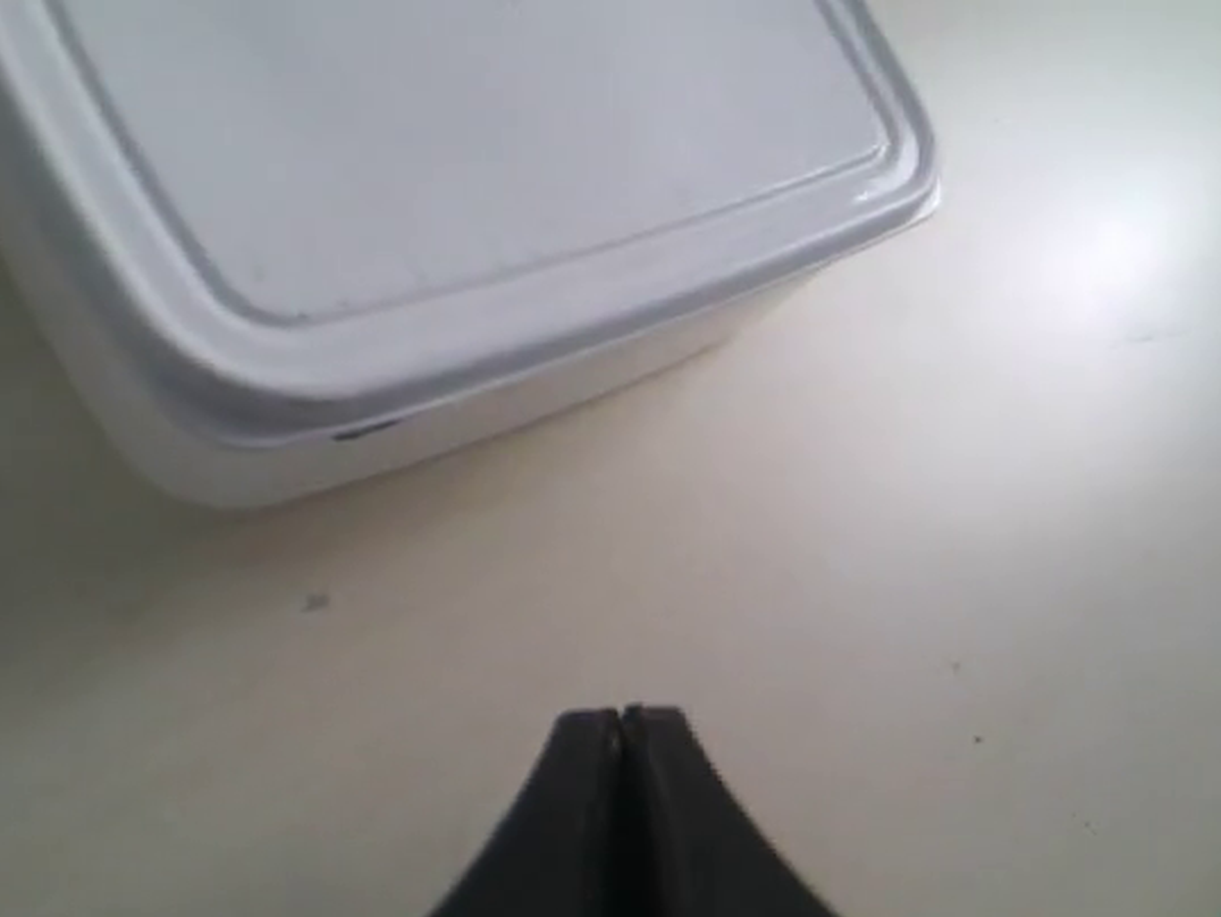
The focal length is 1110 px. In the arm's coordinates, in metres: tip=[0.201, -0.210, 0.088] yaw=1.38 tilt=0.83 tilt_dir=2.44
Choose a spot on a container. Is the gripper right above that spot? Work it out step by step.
Container: at (457, 160)
Going straight down, the gripper lands at: (349, 835)
Gap right in the image: about -0.015 m (measured in the arm's xy plane; from this camera angle, the point appears right of the landing spot)
Gap up in the image: about 0.089 m
Image right, in the arm's axes = (cos(yaw), sin(yaw)) = (cos(1.38), sin(1.38)) = (0.190, 0.982)
Image up, in the arm's axes = (-sin(yaw), cos(yaw)) = (-0.982, 0.190)
Move = gap right * image right + gap up * image up = -0.015 * (0.190, 0.982) + 0.089 * (-0.982, 0.190) = (-0.090, 0.002) m
Goal = tip + move = (0.201, -0.210) + (-0.090, 0.002) = (0.111, -0.208) m
Length of the move = sqrt((-0.090)^2 + 0.002^2) = 0.090 m
Lined up (within 0.02 m)? 0.090 >= 0.02, so no
